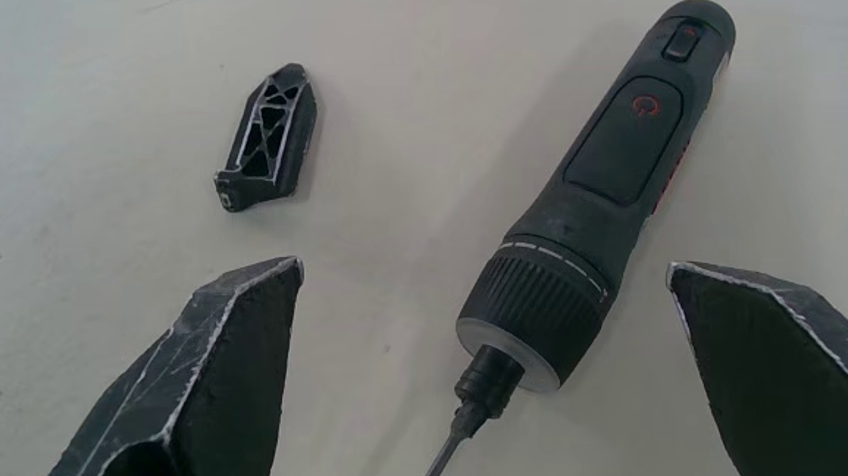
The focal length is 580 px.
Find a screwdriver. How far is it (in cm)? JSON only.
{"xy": [541, 298], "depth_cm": 13.9}
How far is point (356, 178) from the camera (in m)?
0.209
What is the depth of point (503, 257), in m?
0.149
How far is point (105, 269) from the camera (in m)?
0.191
